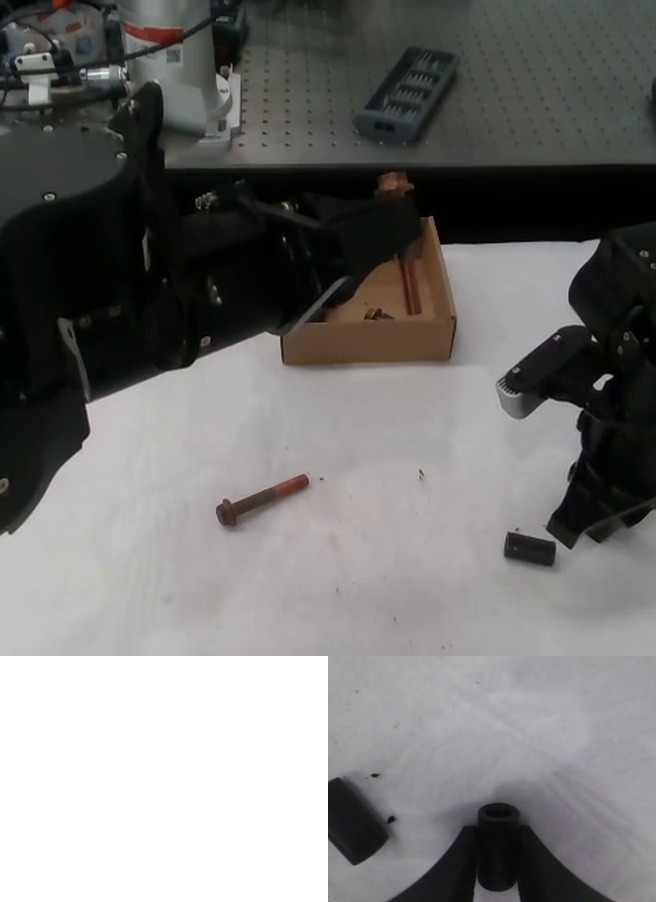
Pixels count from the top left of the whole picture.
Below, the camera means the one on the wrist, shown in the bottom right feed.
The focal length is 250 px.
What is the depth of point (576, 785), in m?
0.111
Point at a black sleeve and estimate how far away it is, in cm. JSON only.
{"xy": [497, 848], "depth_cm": 9.8}
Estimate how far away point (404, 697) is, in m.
0.097
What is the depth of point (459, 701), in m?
0.098
